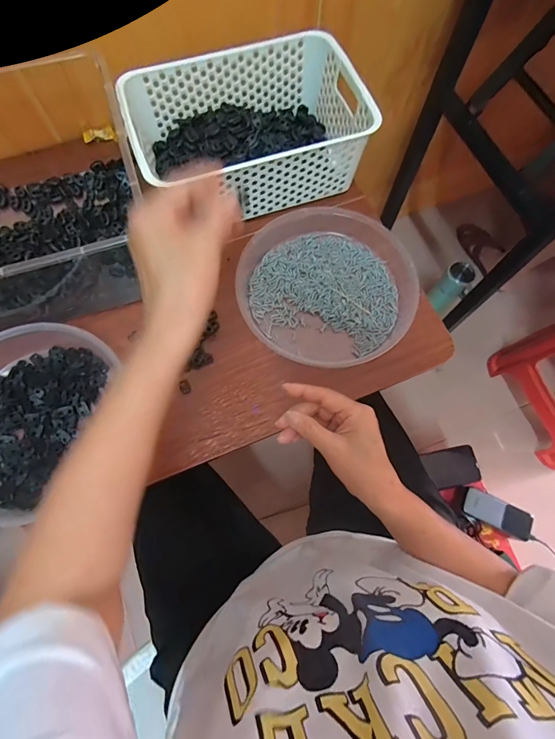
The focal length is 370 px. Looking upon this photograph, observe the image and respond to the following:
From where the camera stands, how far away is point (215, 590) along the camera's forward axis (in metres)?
0.502

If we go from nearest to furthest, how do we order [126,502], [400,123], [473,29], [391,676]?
[391,676] < [126,502] < [473,29] < [400,123]

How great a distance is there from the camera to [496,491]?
109.1 cm

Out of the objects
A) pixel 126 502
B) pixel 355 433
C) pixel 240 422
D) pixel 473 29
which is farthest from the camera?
pixel 473 29

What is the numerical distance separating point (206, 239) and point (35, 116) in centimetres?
52.5

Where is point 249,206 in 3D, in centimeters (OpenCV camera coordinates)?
(-4.0, -23.3, 52.2)

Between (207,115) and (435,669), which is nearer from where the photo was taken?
(435,669)

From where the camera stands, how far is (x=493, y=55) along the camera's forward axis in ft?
2.970

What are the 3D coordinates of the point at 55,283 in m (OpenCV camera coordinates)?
(-0.294, -0.114, 0.485)

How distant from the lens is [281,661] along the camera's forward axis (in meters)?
0.246

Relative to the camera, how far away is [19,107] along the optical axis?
551 mm

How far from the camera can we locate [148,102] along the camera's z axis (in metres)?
0.527

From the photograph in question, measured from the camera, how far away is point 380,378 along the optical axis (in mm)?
504

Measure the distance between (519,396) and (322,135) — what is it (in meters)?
0.834

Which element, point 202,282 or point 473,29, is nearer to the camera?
point 202,282

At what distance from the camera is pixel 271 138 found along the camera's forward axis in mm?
551

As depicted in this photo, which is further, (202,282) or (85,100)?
(85,100)

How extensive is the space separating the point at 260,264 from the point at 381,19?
49.4 cm

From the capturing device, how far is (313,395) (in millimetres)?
359

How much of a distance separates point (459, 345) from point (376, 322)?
0.809 meters

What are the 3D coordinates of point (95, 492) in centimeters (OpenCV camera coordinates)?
(-11.9, 8.1, 23.9)

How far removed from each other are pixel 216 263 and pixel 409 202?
1.073 metres

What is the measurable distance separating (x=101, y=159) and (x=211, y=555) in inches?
24.69
